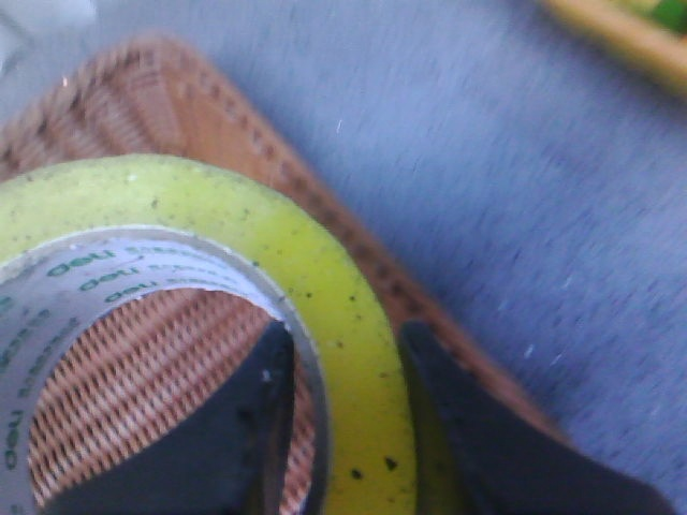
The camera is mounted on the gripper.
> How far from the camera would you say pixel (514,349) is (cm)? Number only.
25.2
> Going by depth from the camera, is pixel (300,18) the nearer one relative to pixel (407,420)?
No.
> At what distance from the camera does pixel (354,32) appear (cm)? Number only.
34.2
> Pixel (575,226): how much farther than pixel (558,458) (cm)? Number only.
20.3
